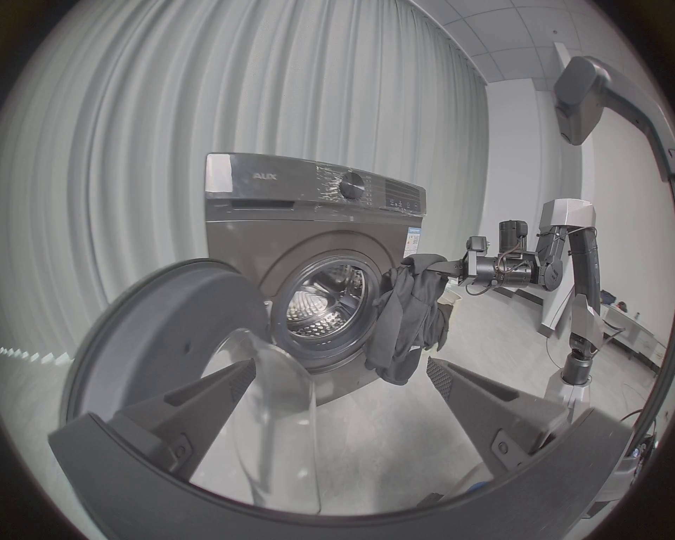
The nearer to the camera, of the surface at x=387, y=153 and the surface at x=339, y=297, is the surface at x=339, y=297.
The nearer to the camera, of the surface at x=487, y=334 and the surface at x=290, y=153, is the surface at x=290, y=153.
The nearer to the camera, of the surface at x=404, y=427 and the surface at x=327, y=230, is the surface at x=327, y=230.
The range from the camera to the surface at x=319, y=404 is 62.5cm.
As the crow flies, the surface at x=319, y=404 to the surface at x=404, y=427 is 35.8cm.
